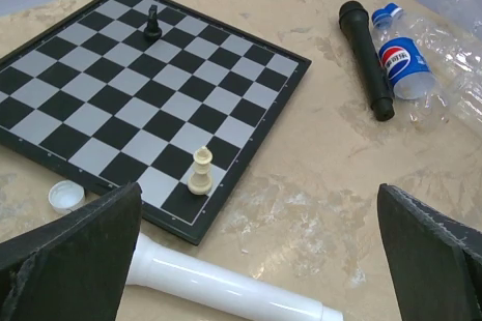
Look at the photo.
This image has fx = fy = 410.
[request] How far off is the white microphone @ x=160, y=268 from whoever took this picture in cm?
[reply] Roughly 33.3 centimeters.
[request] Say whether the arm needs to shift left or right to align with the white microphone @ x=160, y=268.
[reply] Confirmed: left.
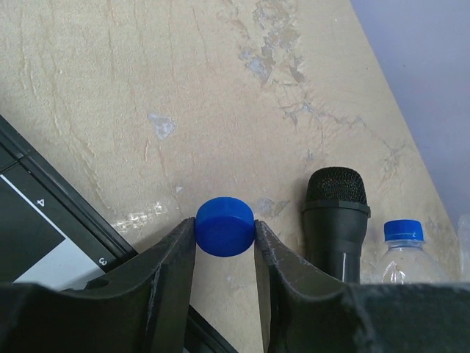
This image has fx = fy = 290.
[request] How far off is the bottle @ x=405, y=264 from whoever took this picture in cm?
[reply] Roughly 24.3 centimeters.
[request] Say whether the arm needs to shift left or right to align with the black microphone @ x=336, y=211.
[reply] Confirmed: right.
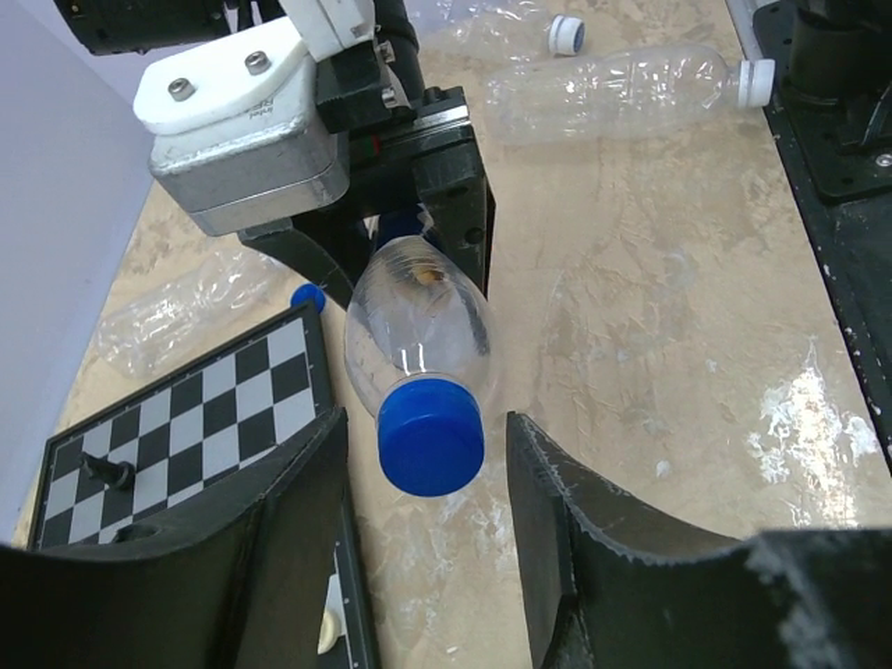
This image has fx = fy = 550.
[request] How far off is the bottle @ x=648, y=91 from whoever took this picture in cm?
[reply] Roughly 40.2 centimeters.
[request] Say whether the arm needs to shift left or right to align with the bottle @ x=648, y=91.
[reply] Confirmed: right.
